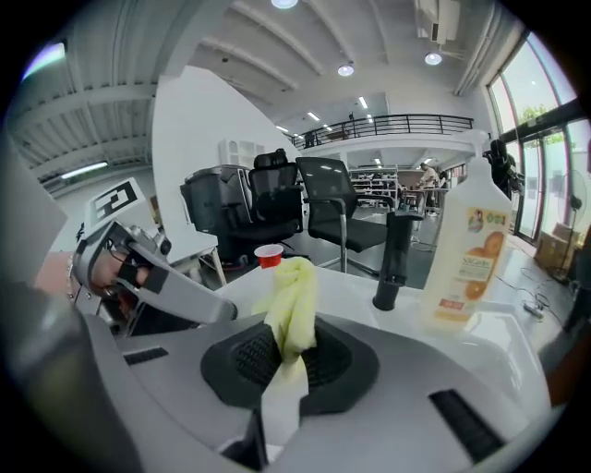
Tell me how far into the scene the spot at column 375, row 301 sits, measured from the camera. Round it. Write numbers in words. -> Twenty-four centimetres
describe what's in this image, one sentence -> A fisheye view of a white table with a bunched yellow cloth at the gripper, a red cup, a black cylindrical object and a bottle with an orange label, with black office chairs and a large open workspace behind.
Which one is more in the foreground, the spot at column 189, row 314 or the spot at column 353, row 151? -> The spot at column 189, row 314
Could you figure out which of the spot at column 367, row 224 and the cloth at column 290, row 318 is farther away? -> The spot at column 367, row 224
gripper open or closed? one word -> Closed
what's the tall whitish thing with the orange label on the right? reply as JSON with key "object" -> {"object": "bottle"}
